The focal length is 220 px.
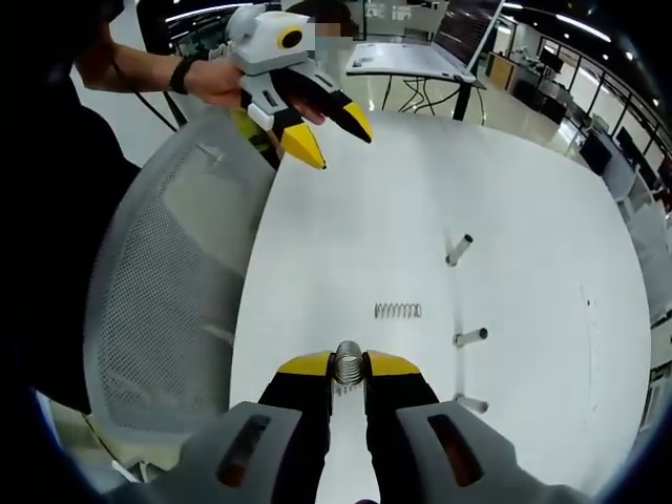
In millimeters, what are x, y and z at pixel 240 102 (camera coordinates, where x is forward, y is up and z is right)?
(171, 160, -109)

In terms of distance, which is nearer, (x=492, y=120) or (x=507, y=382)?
(x=507, y=382)

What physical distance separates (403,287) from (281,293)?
14.7 centimetres

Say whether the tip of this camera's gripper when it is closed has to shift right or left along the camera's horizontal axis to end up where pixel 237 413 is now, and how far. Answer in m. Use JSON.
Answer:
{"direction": "left", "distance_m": 0.038}

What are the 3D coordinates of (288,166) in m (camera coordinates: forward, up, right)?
(0.369, 0.163, -0.103)

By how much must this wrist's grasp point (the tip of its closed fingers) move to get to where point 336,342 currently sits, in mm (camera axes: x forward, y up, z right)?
(107, -33, -14)

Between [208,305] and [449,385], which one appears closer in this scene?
[449,385]

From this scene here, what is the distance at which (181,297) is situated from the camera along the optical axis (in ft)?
0.764

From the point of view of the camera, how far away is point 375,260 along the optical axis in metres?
0.276

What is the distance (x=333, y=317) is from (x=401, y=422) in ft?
0.654

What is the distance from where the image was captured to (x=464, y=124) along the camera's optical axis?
0.440 meters

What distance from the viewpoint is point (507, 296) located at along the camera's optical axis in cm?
24.2

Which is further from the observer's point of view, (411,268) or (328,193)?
(328,193)

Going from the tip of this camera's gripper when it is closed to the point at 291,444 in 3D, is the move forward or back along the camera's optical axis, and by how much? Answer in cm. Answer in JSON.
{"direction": "back", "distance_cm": 8.4}

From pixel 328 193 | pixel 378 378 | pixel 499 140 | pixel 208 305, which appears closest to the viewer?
pixel 378 378

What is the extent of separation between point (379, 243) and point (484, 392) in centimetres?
23.7

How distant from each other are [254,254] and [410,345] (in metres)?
0.230

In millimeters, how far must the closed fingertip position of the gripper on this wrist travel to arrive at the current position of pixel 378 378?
46

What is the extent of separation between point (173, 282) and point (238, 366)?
0.449 ft

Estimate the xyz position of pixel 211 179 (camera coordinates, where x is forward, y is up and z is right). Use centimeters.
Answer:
(27.0, 11.4, -19.6)

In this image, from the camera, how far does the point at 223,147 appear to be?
0.274m

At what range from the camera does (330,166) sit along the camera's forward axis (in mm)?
362

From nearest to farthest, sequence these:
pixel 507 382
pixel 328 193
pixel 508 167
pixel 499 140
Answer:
1. pixel 507 382
2. pixel 328 193
3. pixel 508 167
4. pixel 499 140

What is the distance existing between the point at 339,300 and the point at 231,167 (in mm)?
260

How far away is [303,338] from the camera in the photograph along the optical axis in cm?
23.6

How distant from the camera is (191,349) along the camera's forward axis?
22.5 cm

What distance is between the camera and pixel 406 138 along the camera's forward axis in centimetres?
39.9
